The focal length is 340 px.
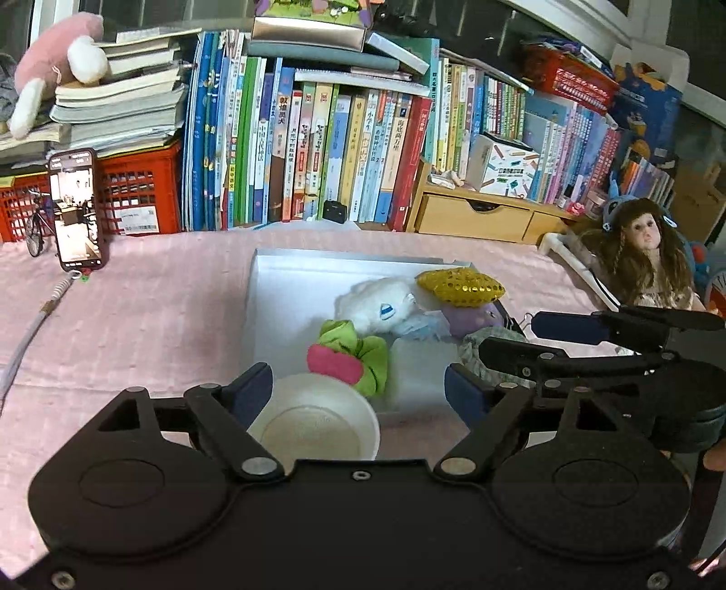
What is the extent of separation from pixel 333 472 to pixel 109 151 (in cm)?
46.0

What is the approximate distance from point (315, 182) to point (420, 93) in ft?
0.71

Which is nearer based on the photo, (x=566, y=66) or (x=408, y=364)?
(x=408, y=364)

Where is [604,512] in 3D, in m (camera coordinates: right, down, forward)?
(0.042, 0.039, 0.037)

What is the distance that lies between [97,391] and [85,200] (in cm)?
25.0

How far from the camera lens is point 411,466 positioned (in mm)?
61

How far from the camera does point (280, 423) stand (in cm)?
18.2

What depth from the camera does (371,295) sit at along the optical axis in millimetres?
343

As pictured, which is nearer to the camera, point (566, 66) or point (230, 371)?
point (230, 371)

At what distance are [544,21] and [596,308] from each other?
0.64 metres

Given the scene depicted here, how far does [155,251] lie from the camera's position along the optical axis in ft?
1.33

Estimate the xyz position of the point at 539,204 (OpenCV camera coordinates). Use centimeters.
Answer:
(35.9, -16.3, 60.1)

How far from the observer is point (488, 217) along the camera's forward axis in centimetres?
57.7

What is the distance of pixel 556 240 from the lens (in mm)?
598

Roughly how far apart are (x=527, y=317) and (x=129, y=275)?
54.3cm

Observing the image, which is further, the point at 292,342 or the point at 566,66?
the point at 566,66

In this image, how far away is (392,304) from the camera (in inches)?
13.10

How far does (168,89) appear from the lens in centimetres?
31.3

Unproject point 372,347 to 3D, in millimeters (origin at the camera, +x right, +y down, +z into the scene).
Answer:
(10, 55, 298)

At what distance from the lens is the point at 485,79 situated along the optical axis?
487 mm

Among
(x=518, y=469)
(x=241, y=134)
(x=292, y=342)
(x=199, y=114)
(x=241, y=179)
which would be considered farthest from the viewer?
(x=241, y=179)

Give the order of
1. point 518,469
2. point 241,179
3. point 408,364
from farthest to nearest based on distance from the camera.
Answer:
1. point 241,179
2. point 408,364
3. point 518,469

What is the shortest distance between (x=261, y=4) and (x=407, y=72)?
0.25 meters
